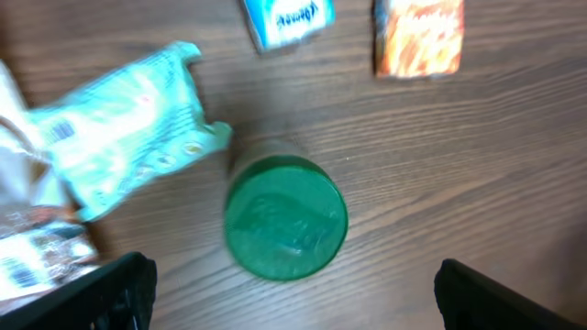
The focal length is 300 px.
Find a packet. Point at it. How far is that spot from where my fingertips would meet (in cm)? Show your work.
Where the fingertips would meet: pixel (291, 271), depth ≈ 9.5 cm
Packet: pixel (418, 24), depth ≈ 19.7 cm
Forward = object depth - fingertip depth = 19.7 - 9.5 = 10.2 cm
Right of the fingertips ≈ 8.3 cm
Down from the fingertips ≈ -12.8 cm
Distance = sqrt(forward^2 + right^2 + down^2) = sqrt(10.2^2 + 8.3^2 + (-12.8)^2) = 18.4 cm
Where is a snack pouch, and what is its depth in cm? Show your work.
Location: (125, 129)
Edges: (108, 73), (158, 175)
Size in pixels = sqrt((158 - 108)^2 + (175 - 73)^2) = 114 px
Real size ≈ 6.9 cm
Distance from the camera = focal length * real size / size in pixels = 300 * 6.9 / 114 = 18.2 cm
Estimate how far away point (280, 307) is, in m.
0.263
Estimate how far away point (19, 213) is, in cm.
18.2
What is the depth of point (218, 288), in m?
0.249
